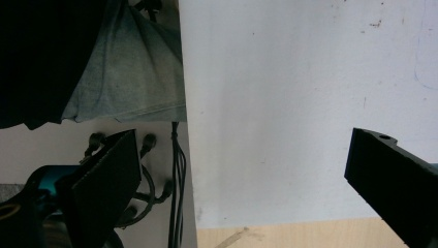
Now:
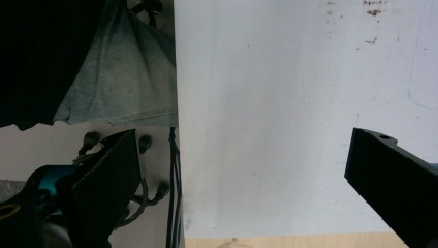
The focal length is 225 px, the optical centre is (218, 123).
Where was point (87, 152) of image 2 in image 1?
[93, 153]
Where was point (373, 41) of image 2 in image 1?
[378, 24]
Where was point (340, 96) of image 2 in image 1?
[346, 81]
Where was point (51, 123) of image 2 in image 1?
[59, 122]
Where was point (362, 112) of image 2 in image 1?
[368, 95]
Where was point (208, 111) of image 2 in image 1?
[215, 100]
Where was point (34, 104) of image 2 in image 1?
[43, 102]
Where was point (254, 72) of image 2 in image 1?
[260, 60]
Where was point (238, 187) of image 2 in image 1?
[248, 176]
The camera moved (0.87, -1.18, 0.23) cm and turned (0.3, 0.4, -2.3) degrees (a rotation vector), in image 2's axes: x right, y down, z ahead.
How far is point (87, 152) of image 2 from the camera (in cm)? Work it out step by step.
In image 1: (93, 153)
Lens distortion: small
With the camera's turn undone = (93, 153) rotated by (-0.3, -0.4, 2.3) degrees = (90, 149)
Shift in x = 90 - 87 = 3 px, too small to triangulate
Estimated depth: about 88.7 cm
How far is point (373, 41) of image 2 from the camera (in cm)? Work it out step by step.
In image 1: (378, 24)
Lens distortion: small
With the camera's turn undone = (378, 24) rotated by (-0.3, -0.4, 2.3) degrees = (379, 32)
Shift in y = 32 - 41 = -9 px, too small to triangulate
Estimated depth: about 27.7 cm
